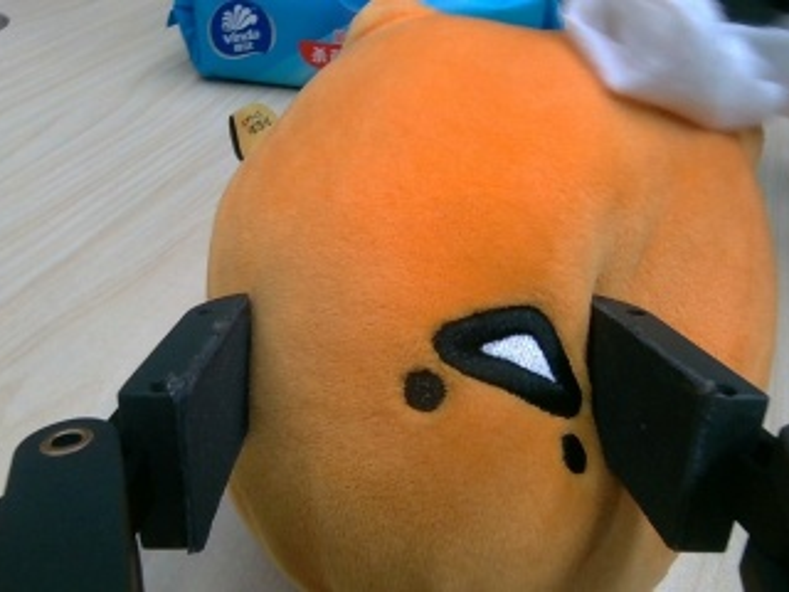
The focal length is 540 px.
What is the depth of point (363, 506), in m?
0.073
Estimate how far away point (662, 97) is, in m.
0.103
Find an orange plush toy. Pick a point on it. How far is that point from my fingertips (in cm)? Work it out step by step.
Where the fingertips would meet: pixel (410, 331), depth ≈ 11.4 cm
Orange plush toy: pixel (464, 191), depth ≈ 8.3 cm
Ahead = object depth − fingertip depth = 8.3 − 11.4 = -3.1 cm
Right of the fingertips ≈ 0.6 cm
Down from the fingertips ≈ -2.4 cm
Straight-line distance = √(ahead² + right² + down²) = √((-3.1)² + 0.6² + (-2.4)²) = 4.0 cm
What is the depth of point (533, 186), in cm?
8.4
